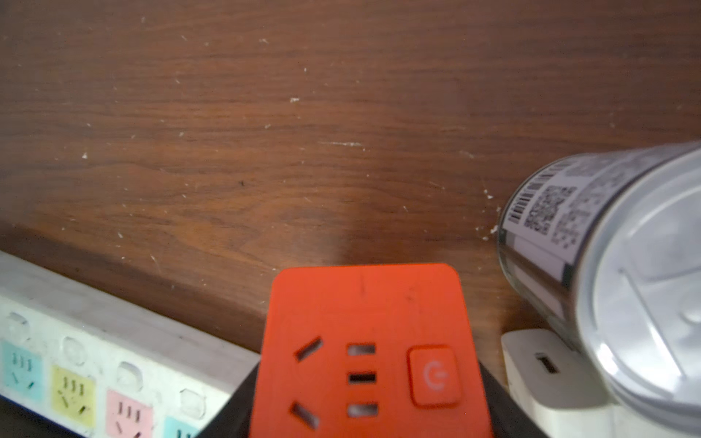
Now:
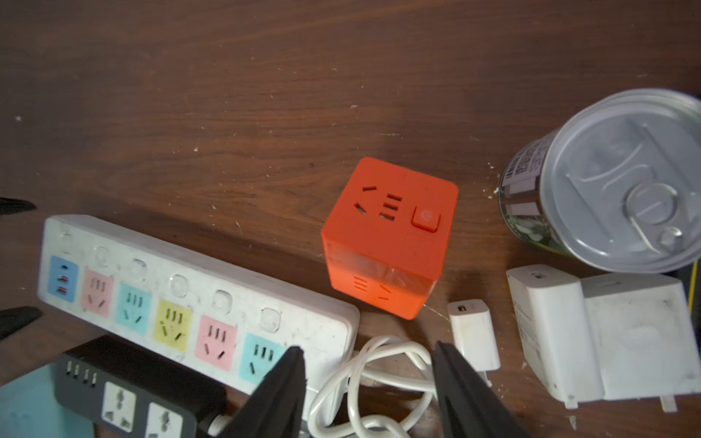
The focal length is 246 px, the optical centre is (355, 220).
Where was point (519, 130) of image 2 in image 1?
[532, 144]
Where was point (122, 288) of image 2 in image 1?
[4, 346]
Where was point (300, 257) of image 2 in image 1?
[237, 305]
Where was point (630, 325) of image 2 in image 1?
out of view
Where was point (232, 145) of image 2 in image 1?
[133, 151]
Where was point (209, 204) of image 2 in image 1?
[113, 231]
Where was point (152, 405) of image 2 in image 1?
out of view
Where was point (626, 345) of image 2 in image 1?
out of view
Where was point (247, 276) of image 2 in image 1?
[164, 336]
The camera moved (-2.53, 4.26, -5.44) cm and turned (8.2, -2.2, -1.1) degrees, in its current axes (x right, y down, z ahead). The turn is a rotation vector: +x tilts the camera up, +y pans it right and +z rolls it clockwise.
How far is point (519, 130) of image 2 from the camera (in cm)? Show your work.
In image 1: (532, 144)
Lens distortion: small
Without the rotation = (532, 144) rotated by (-8.2, 2.2, 1.1) degrees = (542, 183)
Parallax in y = 183 - 130 = 53 px
Pixels from centre = 183 - 220 = -37 px
Depth = (focal length * move down - pixels from centre * move ahead) / parallax = (246 * 4.26 - (-37) * (-5.44)) / 53 = (1047.96 - 201.28) / 53 = 846.68 / 53 = 16.0 cm
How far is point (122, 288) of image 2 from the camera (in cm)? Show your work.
In image 1: (4, 346)
Lens distortion: small, but non-square pixels can throw off triangulation
Depth by eye ~ 21.1 cm
